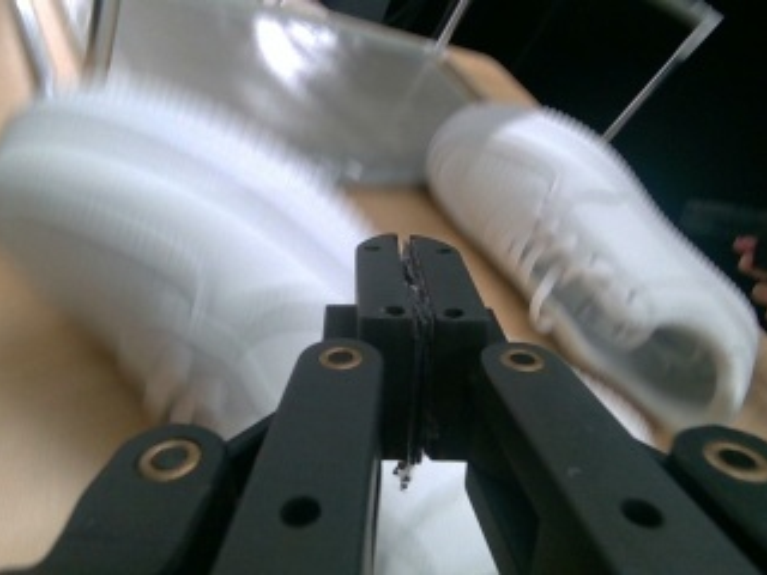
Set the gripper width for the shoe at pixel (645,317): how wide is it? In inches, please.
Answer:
4.7 inches
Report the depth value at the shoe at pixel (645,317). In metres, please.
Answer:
0.310 metres
